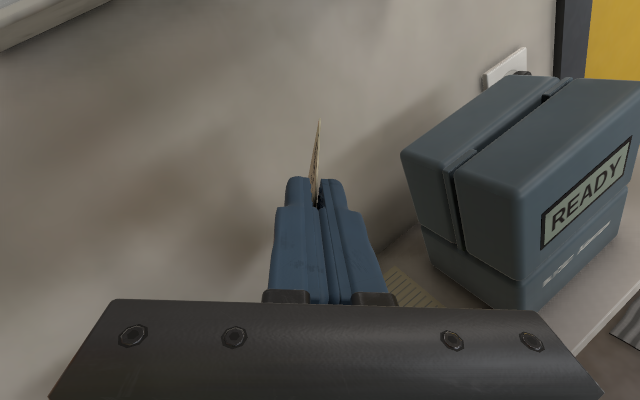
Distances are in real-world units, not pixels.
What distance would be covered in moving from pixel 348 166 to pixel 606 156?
24.1cm

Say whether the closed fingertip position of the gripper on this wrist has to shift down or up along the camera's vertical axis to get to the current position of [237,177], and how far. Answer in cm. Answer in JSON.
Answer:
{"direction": "up", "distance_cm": 2.5}

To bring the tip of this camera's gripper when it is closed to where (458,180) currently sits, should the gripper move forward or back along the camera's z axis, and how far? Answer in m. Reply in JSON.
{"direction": "forward", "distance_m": 0.105}

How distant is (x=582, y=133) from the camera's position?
0.235m

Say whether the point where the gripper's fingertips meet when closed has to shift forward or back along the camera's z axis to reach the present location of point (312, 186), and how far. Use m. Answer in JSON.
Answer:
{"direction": "forward", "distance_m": 0.019}

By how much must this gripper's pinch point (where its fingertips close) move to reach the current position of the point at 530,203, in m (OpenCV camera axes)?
(0.158, 0.001, 0.072)

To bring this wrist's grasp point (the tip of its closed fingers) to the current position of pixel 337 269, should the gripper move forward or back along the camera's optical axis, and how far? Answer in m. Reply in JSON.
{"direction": "back", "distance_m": 0.061}

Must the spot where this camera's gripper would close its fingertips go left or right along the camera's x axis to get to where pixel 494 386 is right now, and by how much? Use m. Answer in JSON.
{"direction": "right", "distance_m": 0.035}

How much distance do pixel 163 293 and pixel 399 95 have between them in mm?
357

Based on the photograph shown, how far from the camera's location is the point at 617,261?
33.5cm

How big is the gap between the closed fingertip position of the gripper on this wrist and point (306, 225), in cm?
4.4

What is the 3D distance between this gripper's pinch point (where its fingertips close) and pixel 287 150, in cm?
19.5

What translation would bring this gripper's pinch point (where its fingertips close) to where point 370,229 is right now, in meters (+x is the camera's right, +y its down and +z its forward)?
(0.077, 0.042, 0.293)

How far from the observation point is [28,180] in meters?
0.243

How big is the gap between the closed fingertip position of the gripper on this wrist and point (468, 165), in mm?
168

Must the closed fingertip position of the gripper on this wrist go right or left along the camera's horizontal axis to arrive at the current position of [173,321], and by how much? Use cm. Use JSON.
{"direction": "left", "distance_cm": 2.4}

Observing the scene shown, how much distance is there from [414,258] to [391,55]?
0.270 m

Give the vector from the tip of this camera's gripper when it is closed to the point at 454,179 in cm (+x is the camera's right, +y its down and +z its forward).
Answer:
(11.9, -1.9, 11.0)

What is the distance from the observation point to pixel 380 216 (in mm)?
446

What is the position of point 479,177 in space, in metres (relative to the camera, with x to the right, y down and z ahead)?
(0.126, -0.018, 0.243)
